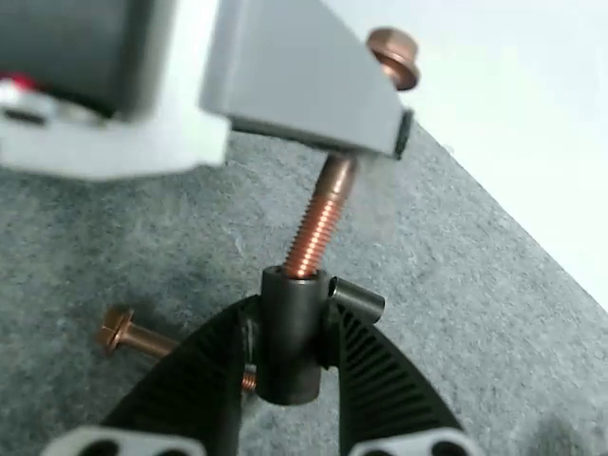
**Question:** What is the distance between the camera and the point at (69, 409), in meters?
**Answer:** 0.162 meters

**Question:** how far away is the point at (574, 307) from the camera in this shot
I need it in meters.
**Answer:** 0.388 meters

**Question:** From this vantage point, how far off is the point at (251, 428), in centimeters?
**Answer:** 19.0 centimeters

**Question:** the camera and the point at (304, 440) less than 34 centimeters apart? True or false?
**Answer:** true

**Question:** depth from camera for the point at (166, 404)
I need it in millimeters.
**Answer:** 81 millimeters

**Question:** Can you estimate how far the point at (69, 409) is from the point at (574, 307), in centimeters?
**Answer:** 39.7 centimeters

